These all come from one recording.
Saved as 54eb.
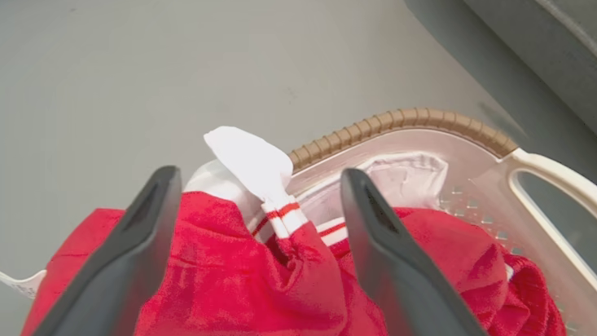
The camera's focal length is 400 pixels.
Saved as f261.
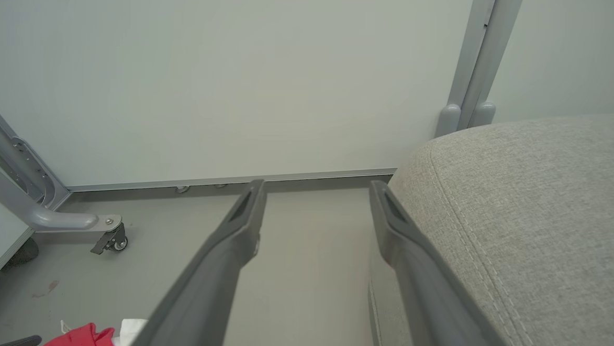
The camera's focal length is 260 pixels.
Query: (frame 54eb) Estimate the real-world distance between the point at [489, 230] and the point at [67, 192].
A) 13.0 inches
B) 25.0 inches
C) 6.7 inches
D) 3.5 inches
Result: A)
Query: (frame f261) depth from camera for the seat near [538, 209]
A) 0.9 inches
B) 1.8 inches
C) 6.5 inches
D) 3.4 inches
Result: C)
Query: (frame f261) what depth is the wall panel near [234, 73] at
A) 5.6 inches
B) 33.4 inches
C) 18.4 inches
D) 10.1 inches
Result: C)
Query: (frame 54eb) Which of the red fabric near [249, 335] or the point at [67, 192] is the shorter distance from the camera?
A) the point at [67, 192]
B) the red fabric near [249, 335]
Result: B)
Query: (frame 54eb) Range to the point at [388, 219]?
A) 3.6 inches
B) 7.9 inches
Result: A)
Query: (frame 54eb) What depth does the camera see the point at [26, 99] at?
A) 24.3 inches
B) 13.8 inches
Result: B)
